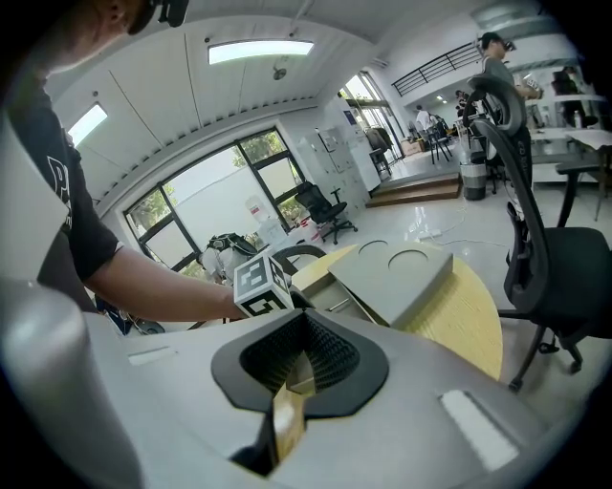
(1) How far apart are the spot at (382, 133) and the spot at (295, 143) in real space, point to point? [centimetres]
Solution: 291.3 cm.
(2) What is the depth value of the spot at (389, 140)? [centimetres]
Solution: 351.6 cm.
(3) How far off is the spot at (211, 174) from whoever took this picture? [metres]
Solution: 2.306 m.
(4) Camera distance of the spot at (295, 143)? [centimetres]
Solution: 265.2 cm.
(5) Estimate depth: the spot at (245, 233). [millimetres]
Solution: 2669 mm.
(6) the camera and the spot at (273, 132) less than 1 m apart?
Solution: Nope.
